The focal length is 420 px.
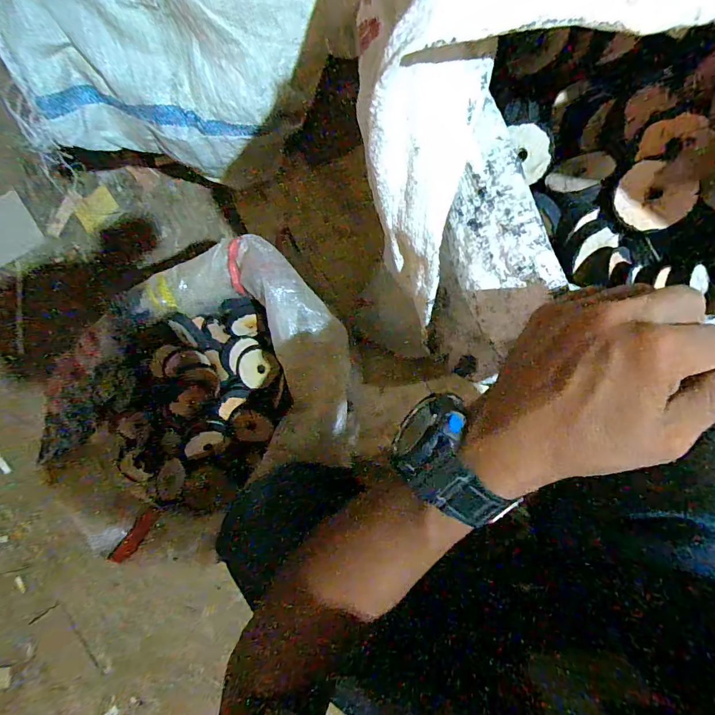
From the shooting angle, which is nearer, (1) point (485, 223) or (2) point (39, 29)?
(1) point (485, 223)

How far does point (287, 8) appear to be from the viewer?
1.422 feet

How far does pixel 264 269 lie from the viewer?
1.356 ft

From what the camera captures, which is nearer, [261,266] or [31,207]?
[261,266]

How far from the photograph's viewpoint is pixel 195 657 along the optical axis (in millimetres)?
511

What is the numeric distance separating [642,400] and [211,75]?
53.5cm

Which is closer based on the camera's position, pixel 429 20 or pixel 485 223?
pixel 429 20

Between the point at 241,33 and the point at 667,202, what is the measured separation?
1.451 ft

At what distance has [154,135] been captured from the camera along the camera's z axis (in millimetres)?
537

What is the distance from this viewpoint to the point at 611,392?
0.177 metres

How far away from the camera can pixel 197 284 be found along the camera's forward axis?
0.456 meters

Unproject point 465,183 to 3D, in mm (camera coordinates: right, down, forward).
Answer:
(68, -110, 263)

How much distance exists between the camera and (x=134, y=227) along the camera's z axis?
754mm

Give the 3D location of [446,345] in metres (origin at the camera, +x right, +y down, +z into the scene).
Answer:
(0.068, -0.009, 0.318)

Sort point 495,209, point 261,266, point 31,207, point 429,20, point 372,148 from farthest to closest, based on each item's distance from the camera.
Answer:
point 31,207 → point 261,266 → point 495,209 → point 372,148 → point 429,20

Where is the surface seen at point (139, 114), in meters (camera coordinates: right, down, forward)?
(-0.264, -0.295, 0.506)

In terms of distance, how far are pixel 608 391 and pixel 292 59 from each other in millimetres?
494

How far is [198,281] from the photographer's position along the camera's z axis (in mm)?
455

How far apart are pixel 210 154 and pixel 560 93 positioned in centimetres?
42.1

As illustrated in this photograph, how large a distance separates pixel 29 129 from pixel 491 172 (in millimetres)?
549

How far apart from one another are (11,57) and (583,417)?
66.6 centimetres

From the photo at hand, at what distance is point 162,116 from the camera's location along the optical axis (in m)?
0.500

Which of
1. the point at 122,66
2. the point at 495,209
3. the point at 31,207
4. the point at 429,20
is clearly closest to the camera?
the point at 429,20
